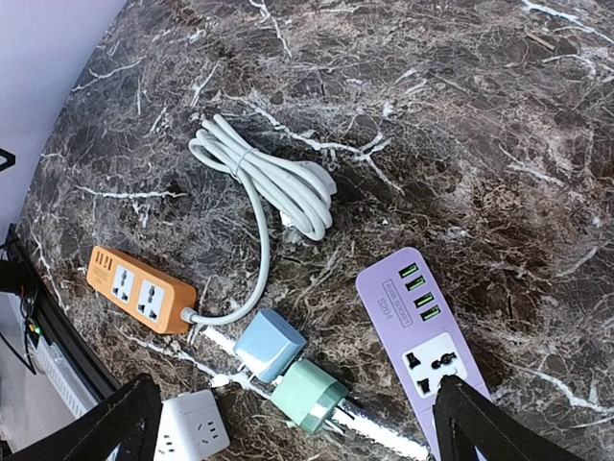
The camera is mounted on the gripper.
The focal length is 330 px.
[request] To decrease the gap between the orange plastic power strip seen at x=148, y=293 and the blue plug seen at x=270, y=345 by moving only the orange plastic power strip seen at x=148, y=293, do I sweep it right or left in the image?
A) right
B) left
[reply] A
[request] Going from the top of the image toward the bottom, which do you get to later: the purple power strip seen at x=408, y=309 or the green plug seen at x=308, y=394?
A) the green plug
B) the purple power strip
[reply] A
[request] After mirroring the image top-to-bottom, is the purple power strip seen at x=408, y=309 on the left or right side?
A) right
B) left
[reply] A
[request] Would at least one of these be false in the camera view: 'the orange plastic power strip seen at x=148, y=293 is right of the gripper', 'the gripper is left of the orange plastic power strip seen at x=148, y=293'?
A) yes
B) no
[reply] A
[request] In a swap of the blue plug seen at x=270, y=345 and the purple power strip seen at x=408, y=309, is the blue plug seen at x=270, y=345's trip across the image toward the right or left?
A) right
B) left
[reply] A
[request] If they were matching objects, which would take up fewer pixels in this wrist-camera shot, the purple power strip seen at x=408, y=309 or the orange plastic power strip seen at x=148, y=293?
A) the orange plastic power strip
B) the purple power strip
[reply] A
